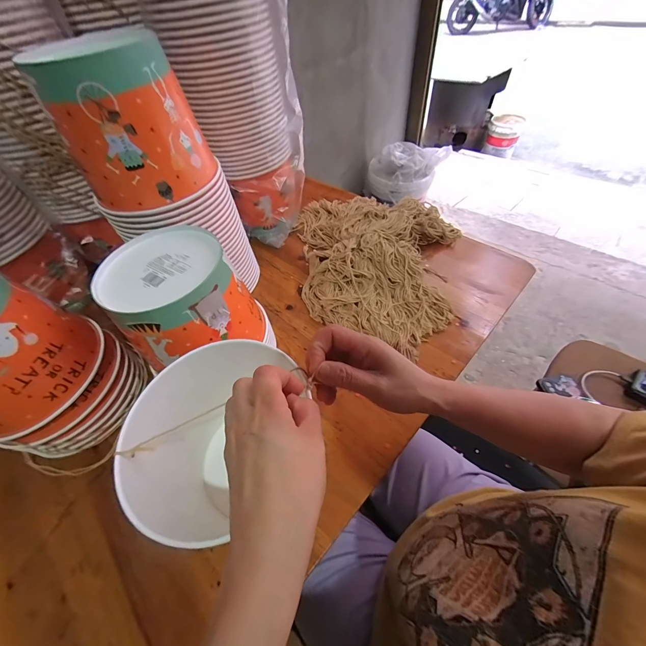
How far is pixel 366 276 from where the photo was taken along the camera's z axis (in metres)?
0.460

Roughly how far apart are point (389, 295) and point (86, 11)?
56.7 cm

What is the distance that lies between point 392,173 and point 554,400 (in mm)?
1244

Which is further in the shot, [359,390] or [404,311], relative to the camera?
[404,311]

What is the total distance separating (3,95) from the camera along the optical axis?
34.3 cm

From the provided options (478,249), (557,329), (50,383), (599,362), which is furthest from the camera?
(557,329)

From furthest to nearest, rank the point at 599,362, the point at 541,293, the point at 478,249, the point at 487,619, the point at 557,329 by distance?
1. the point at 541,293
2. the point at 557,329
3. the point at 599,362
4. the point at 478,249
5. the point at 487,619

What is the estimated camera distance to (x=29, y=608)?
0.288 metres

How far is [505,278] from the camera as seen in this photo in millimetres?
481

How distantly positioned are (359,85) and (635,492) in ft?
5.040

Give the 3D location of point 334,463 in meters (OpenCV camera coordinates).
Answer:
(0.014, 0.165, 0.338)

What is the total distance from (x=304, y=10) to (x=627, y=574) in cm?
148.4

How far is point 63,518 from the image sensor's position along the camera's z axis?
330 millimetres

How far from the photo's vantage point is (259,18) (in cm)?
38.9

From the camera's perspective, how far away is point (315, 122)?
1220 mm

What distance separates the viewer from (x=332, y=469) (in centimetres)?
33.5

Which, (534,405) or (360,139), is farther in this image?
(360,139)

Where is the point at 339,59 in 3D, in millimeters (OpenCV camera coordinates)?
(63, -1006, 1102)

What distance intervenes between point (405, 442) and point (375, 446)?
3.6 cm

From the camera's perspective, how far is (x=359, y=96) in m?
1.259

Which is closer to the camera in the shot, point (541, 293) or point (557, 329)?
point (557, 329)

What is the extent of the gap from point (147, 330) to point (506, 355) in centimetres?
123.4

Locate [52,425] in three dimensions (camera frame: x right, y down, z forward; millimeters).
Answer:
(-310, 117, 331)
